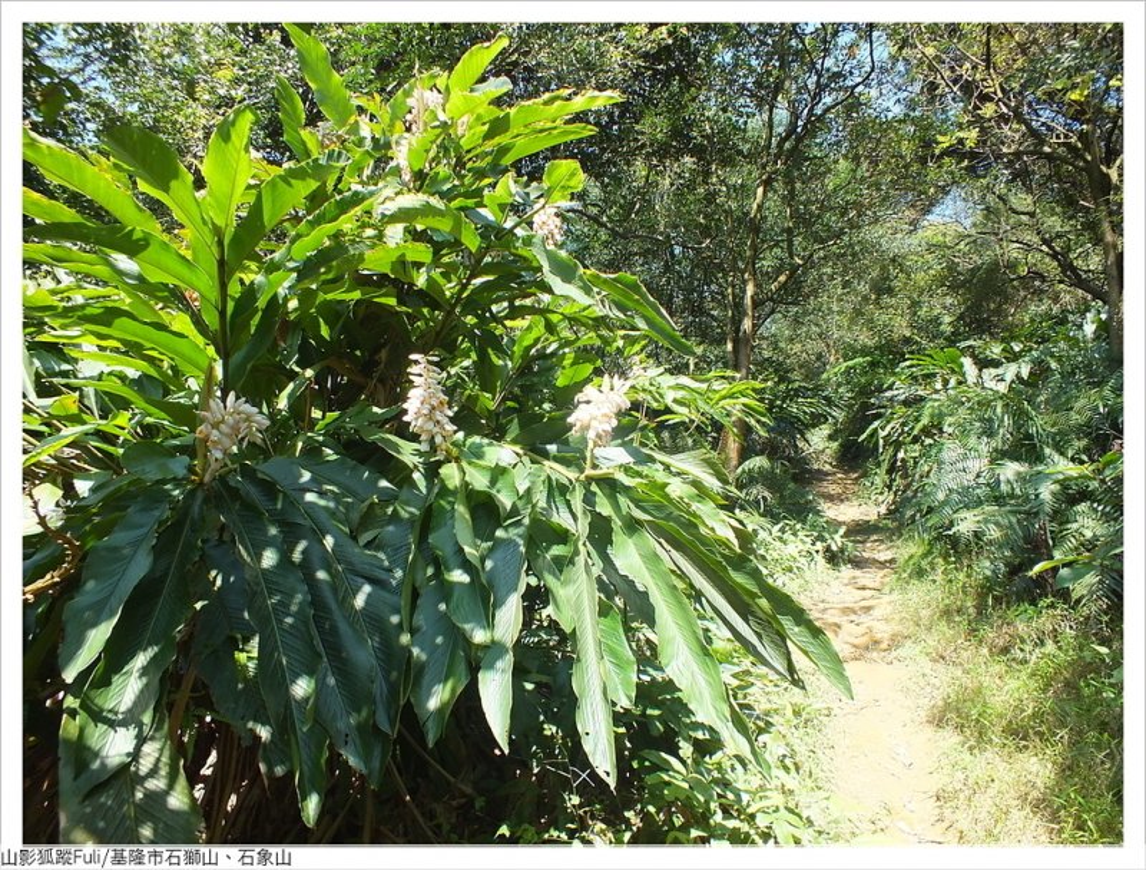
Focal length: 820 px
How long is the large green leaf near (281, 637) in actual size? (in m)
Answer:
0.54
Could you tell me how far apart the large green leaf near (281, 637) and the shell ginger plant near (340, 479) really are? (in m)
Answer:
0.31
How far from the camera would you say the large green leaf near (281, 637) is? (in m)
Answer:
1.25
